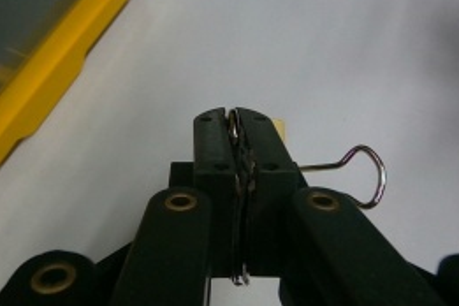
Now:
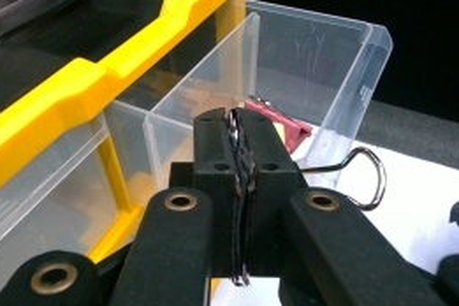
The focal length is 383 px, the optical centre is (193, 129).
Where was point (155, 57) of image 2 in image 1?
out of view
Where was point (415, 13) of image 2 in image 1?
out of view
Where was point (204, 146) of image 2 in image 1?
on the gripper
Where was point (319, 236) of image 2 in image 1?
on the gripper
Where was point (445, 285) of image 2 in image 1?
on the gripper
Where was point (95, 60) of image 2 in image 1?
out of view
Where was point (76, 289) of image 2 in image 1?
on the gripper
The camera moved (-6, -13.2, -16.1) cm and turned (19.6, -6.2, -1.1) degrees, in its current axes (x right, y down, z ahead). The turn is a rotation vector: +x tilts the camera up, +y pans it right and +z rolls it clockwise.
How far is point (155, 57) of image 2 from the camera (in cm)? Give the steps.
Match in image 1: out of view, so can't triangulate
Estimated depth ≈ 18.0 cm
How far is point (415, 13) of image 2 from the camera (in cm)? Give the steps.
Match in image 1: out of view, so can't triangulate
Estimated depth ≈ 111.0 cm
